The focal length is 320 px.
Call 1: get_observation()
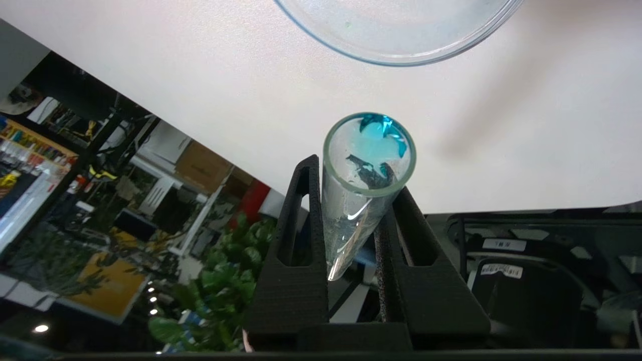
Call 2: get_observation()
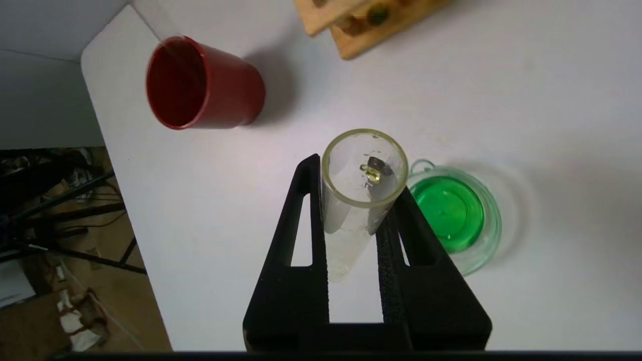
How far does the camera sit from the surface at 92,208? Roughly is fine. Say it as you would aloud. one hundred thirty-three centimetres
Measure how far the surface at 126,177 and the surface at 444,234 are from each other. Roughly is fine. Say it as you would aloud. forty-four centimetres
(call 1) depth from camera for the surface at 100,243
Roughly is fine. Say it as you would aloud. two hundred twenty-eight centimetres
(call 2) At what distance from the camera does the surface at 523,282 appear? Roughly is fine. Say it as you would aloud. twenty-six centimetres
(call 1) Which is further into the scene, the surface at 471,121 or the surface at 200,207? the surface at 200,207
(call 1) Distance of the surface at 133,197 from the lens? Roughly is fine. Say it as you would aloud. two hundred fifty-nine centimetres
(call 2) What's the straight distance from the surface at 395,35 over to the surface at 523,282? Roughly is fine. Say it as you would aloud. twenty-four centimetres
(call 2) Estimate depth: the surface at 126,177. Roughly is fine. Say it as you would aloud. forty-eight centimetres
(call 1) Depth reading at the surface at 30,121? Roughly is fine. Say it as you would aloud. one hundred sixty-two centimetres
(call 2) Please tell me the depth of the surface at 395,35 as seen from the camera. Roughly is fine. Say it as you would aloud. twenty-nine centimetres
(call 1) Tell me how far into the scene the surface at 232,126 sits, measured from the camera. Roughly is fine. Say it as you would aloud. thirty-six centimetres
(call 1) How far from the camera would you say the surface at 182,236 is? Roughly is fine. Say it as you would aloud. two hundred sixty-two centimetres
